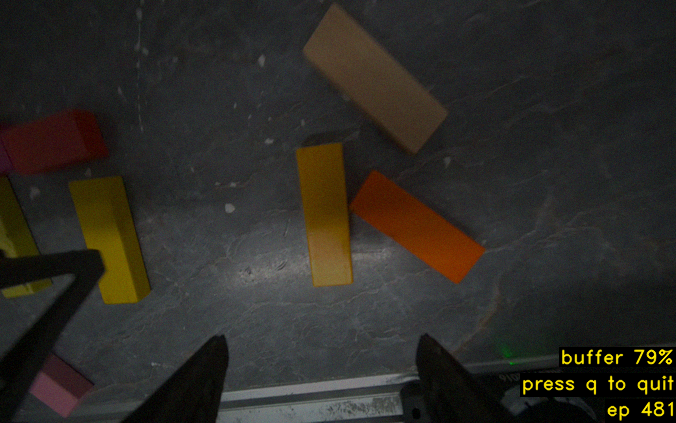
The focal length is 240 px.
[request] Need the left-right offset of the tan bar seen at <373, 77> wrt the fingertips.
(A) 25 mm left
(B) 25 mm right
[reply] B
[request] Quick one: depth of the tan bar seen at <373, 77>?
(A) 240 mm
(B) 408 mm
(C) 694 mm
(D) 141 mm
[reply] D
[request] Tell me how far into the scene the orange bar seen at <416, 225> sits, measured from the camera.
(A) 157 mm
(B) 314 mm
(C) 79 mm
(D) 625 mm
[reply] A
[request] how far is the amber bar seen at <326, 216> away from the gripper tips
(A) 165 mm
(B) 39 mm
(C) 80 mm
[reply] C
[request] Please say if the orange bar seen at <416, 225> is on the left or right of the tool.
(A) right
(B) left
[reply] A
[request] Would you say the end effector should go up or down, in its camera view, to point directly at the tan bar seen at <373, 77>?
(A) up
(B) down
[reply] A
